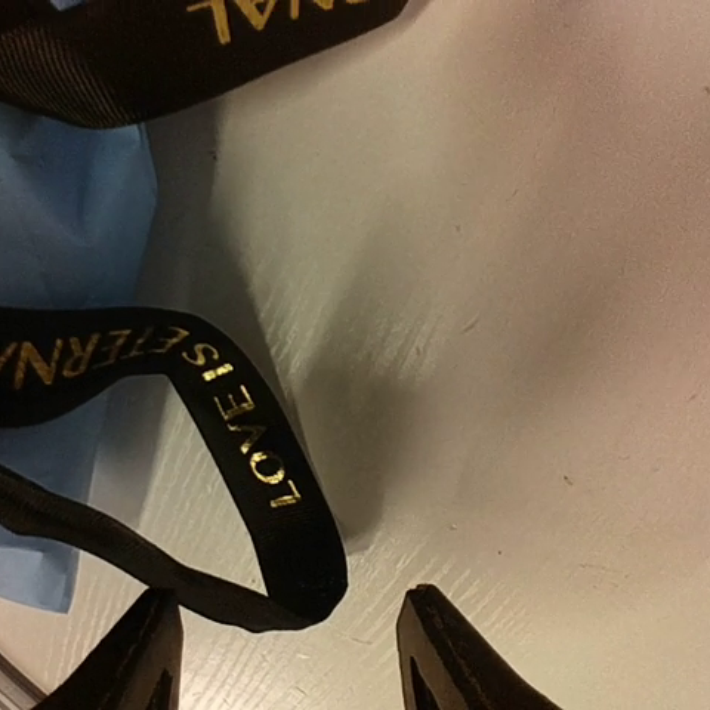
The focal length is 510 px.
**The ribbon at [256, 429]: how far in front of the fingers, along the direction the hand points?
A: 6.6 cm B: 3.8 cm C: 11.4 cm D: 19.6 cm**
B

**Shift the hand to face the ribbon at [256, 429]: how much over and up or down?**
1.0 cm to the left; 1.9 cm up

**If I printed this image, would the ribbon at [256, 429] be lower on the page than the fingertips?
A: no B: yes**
A

